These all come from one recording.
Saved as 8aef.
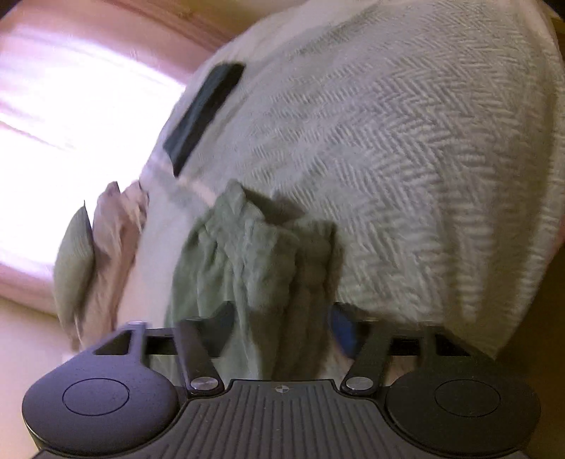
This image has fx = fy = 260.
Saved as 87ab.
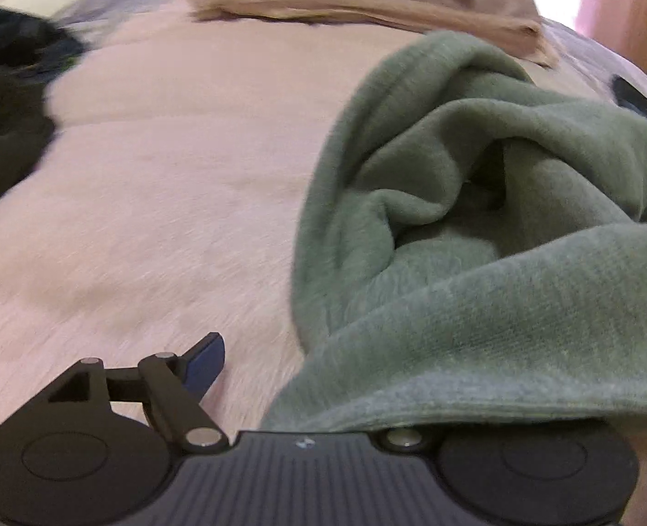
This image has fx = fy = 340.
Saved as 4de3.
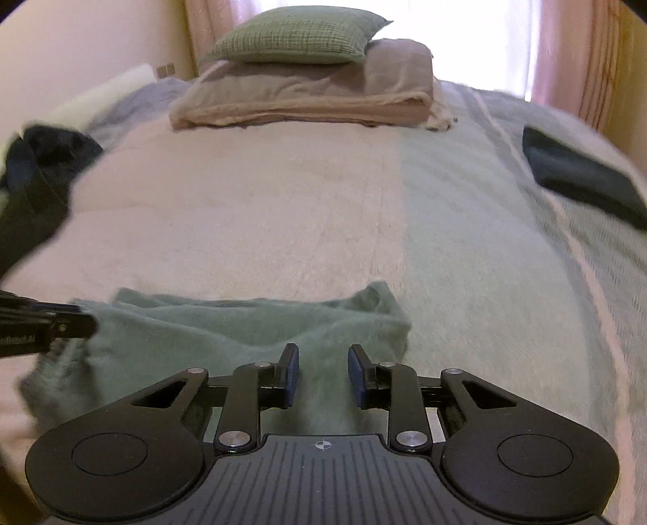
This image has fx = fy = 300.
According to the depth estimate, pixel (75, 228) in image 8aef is seventy-four centimetres from the camera.
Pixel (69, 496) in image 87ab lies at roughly four centimetres from the camera.
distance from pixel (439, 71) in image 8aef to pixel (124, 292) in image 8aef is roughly ninety-one centimetres
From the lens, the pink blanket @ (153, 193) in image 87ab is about twenty-three centimetres away.
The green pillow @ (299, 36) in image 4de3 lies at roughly forty-nine centimetres from the camera.
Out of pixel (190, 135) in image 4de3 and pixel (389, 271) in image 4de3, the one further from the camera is pixel (190, 135) in image 4de3.
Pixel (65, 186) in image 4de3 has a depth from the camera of fifty-one centimetres.
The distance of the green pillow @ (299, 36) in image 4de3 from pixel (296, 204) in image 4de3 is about forty-two centimetres.
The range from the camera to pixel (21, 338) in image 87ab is fifteen centimetres.
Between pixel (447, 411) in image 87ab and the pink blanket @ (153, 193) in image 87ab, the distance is twenty-four centimetres.
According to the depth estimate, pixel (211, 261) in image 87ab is twenty centimetres from the camera.
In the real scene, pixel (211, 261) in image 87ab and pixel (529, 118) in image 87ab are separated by twenty centimetres, point to point.
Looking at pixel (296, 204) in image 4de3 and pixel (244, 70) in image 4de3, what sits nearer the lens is pixel (296, 204) in image 4de3.
